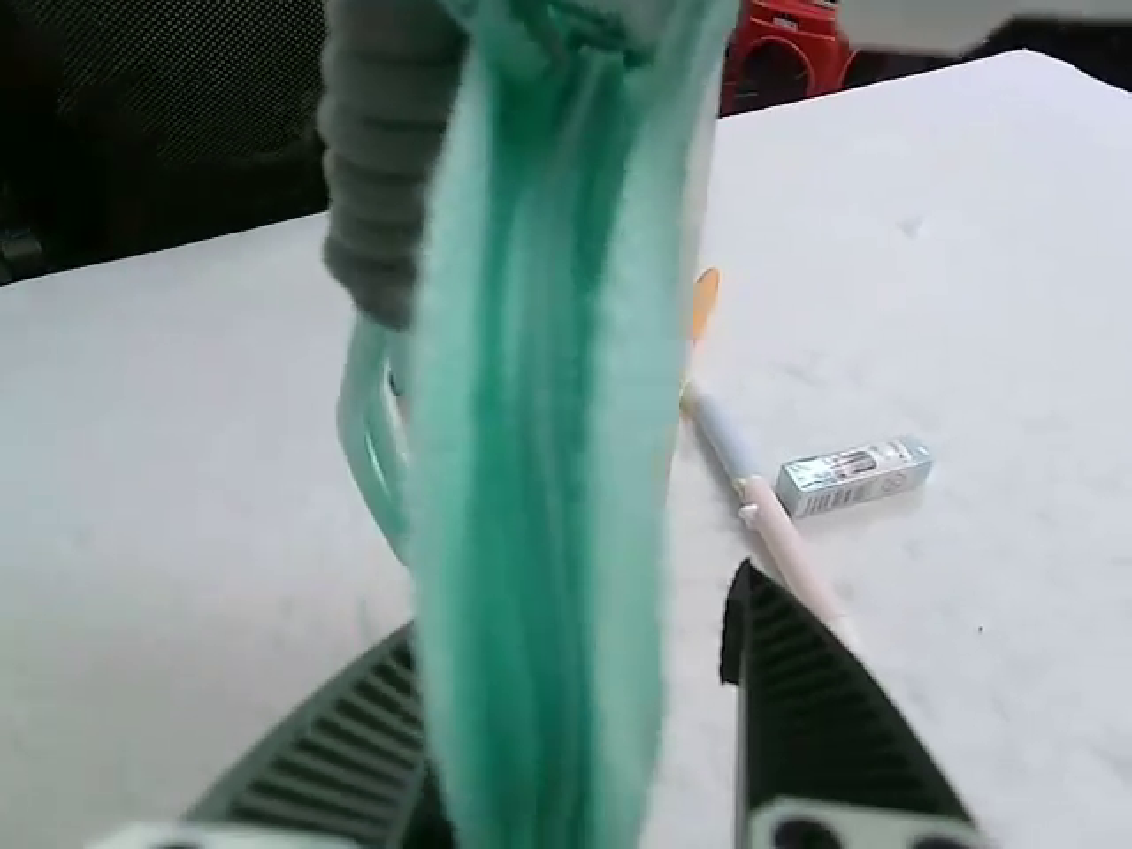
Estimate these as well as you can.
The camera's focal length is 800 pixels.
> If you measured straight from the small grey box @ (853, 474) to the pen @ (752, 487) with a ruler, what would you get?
3.8cm
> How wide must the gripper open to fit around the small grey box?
2.1cm
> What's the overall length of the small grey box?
6.1cm
